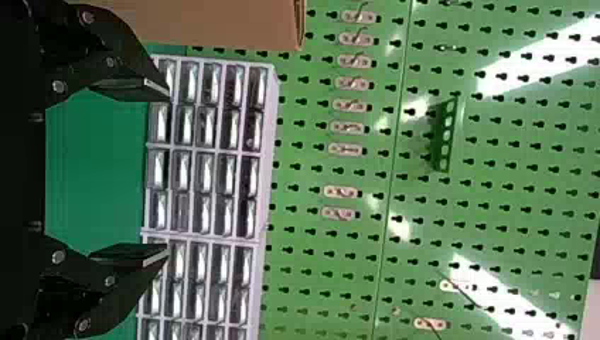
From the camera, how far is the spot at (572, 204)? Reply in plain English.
In this image, the depth of the spot at (572, 204) is roughly 0.723 meters.
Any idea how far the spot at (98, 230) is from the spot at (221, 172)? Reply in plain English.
The spot at (98, 230) and the spot at (221, 172) are 0.218 meters apart.
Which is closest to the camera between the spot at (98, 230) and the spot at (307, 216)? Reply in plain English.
For the spot at (98, 230) versus the spot at (307, 216), closer to the camera is the spot at (98, 230).
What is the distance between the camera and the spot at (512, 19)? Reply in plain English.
The spot at (512, 19) is at a depth of 0.702 meters.
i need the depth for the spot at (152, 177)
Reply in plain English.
The depth of the spot at (152, 177) is 0.573 meters.
